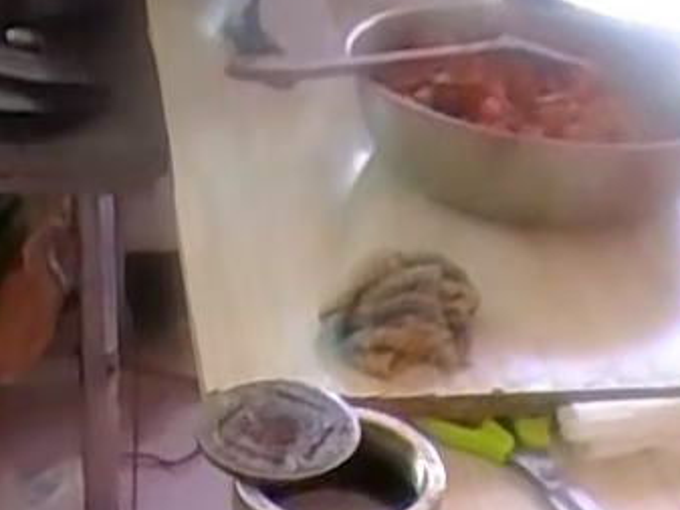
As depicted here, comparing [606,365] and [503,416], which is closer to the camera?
[503,416]

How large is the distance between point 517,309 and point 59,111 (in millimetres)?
593

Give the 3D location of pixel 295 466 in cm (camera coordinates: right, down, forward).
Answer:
(-2.2, 10.6, 59.9)

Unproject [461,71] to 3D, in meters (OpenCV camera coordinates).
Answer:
(0.093, -0.140, 0.926)

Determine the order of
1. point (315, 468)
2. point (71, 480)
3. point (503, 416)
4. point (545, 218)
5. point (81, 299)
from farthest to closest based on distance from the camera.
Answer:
point (71, 480) > point (81, 299) > point (545, 218) > point (503, 416) > point (315, 468)

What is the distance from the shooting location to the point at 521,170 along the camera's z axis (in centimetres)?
84.0

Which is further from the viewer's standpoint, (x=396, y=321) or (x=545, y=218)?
(x=545, y=218)

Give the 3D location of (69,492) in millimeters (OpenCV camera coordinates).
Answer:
(-368, 325, 1655)

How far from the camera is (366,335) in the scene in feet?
2.294

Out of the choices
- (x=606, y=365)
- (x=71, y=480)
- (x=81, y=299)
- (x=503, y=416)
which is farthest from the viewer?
(x=71, y=480)

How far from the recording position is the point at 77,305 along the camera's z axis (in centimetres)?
146.3

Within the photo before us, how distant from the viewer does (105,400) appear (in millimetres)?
1574

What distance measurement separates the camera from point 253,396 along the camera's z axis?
64.0 centimetres

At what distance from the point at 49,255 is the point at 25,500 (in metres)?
0.420

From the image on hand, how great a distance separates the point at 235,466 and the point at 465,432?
155 mm

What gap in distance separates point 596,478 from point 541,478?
32 millimetres

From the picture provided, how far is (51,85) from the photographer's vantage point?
1.309m

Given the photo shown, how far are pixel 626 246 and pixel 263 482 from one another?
395mm

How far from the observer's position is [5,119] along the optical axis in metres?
1.256

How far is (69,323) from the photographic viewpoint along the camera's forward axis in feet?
4.870

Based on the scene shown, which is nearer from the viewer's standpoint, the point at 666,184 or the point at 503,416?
the point at 503,416

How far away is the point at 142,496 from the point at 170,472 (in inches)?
2.05

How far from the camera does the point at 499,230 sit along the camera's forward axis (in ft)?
2.869
